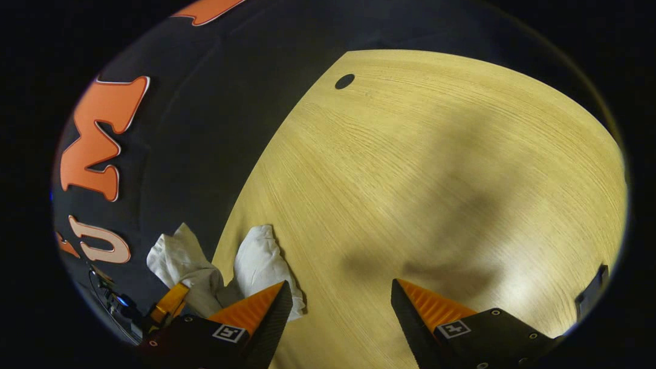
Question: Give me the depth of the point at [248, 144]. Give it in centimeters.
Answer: Approximately 51.0 cm

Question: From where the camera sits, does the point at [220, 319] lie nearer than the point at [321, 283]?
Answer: Yes

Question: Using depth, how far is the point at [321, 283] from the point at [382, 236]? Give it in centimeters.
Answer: Approximately 12.3 cm

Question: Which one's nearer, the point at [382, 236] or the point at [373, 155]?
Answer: The point at [382, 236]

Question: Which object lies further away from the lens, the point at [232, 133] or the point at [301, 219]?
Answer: The point at [232, 133]

